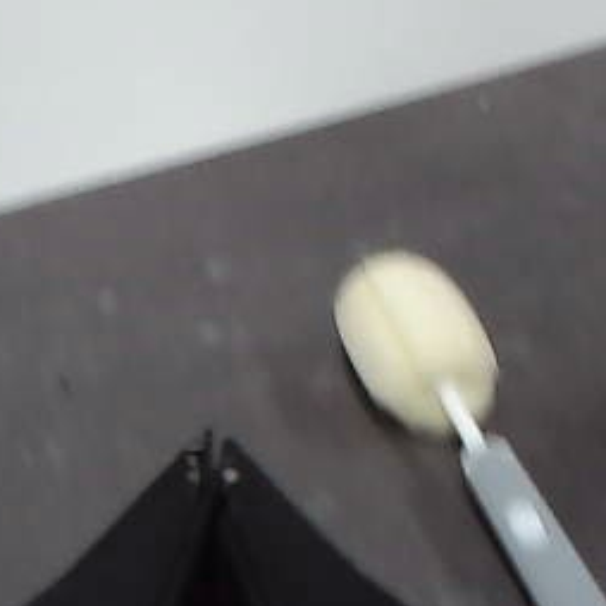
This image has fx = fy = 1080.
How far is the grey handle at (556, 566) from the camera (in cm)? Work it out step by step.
Actual span ~ 1.8 cm
Opposite edges: (526, 585), (577, 554)
Apparent span = sqrt((577 - 526)**2 + (585 - 554)**2) = 60 px
Distance = focal length * actual span / apparent span = 1080 * 1.8 / 60 = 32.4 cm
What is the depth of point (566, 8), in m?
0.782
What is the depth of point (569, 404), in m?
0.430
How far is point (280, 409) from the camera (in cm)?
47.0
